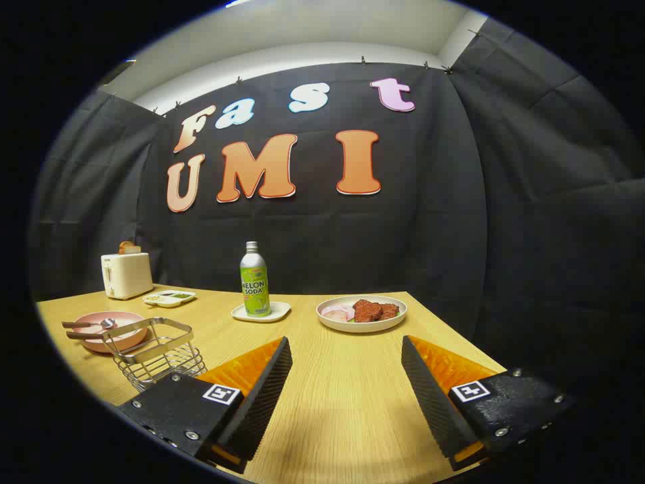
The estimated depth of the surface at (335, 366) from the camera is 257 millimetres.
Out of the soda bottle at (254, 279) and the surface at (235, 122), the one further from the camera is the surface at (235, 122).
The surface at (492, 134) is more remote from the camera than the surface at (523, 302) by 73 millimetres.
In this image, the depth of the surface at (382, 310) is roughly 424 millimetres.
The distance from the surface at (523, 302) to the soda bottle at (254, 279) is 821 millimetres.
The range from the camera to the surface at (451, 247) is 692 millimetres.
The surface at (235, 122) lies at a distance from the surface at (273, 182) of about 463 millimetres.
